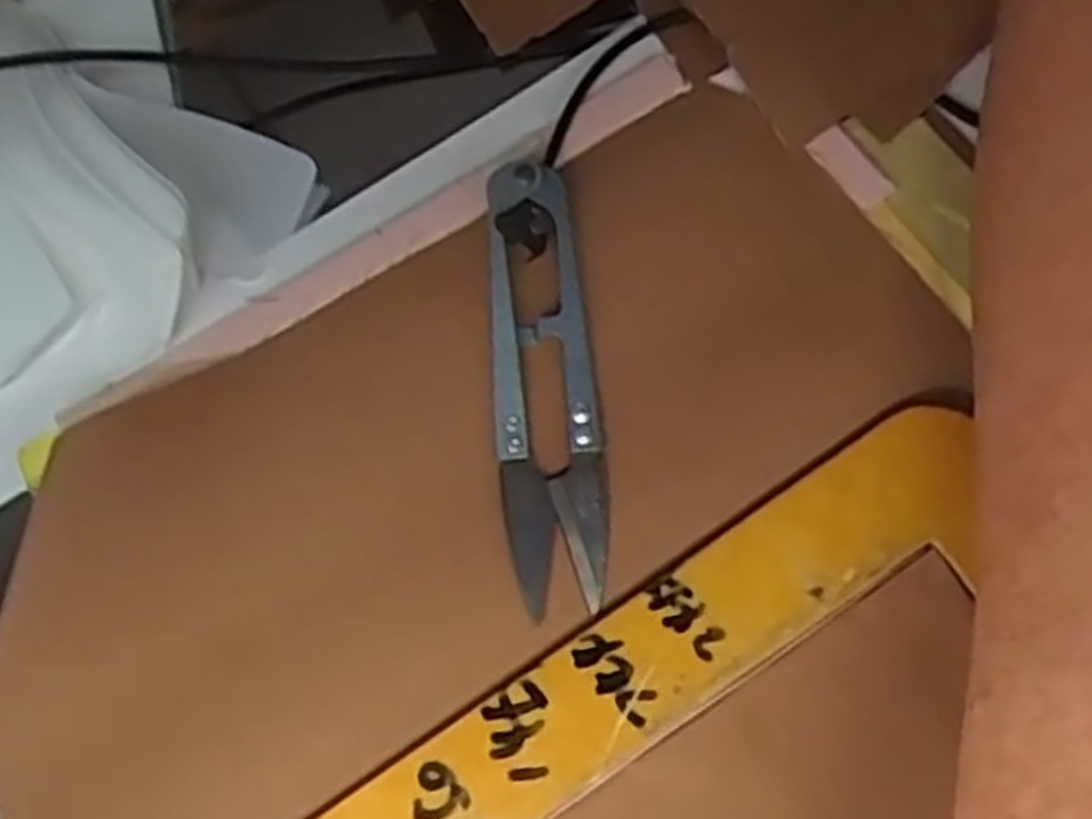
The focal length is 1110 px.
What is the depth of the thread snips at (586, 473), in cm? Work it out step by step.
Edge pixels: (505, 164), (543, 617)
Physical span ≈ 10.1 cm
Span in pixels = sqrt((543 - 505)^2 + (617 - 164)^2) = 455 px
Depth = focal length * physical span / span in pixels = 1110 * 10.1 / 455 = 24.6 cm
